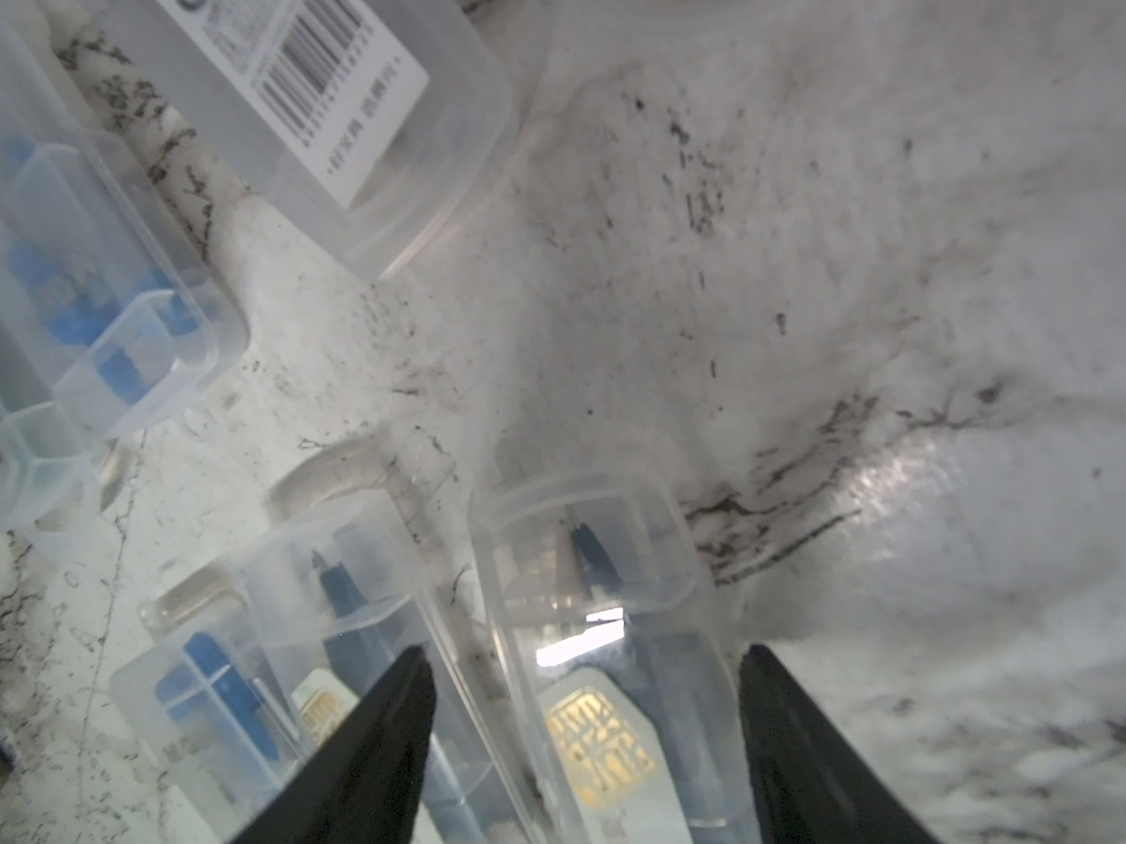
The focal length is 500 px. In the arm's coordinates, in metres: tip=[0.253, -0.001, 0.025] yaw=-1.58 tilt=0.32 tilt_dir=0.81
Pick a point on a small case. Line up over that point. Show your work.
Small case: pixel (595, 580)
Spot straight below the gripper: (591, 681)
Offset right in the picture: about -0.001 m
Offset up in the picture: about 0.015 m
Picture right, in the arm's axes = (cos(yaw), sin(yaw)) = (cos(-1.58), sin(-1.58)) = (-0.009, -1.000)
Picture up, in the arm's axes = (-sin(yaw), cos(yaw)) = (1.000, -0.009)
Move = offset right * picture right + offset up * picture up = -0.001 * (-0.009, -1.000) + 0.015 * (1.000, -0.009) = (0.015, 0.001) m
Goal = tip + move = (0.253, -0.001) + (0.015, 0.001) = (0.268, 0.000) m
Length of the move = sqrt(0.015^2 + 0.001^2) = 0.015 m
Lined up already (within 0.02 m)? 0.015 < 0.02, so yes
